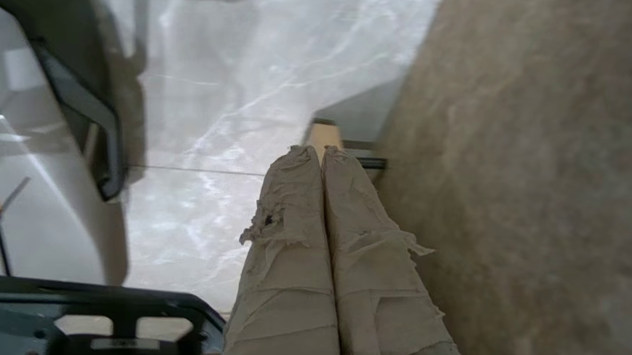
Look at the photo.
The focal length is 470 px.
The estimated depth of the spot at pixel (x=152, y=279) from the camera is 42.0 inches.
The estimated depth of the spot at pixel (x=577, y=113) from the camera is 17.1 inches.
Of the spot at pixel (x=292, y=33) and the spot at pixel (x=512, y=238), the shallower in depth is the spot at pixel (x=512, y=238).
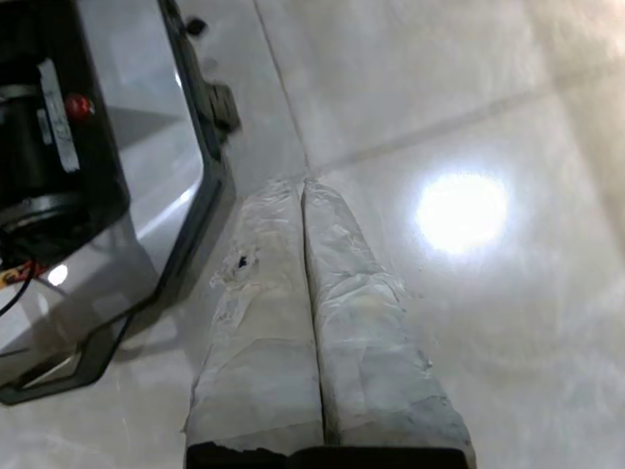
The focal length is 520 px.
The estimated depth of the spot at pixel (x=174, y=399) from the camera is 31.1 inches.
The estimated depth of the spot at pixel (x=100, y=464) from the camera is 31.6 inches.
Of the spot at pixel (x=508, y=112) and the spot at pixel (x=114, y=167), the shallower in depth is the spot at pixel (x=114, y=167).
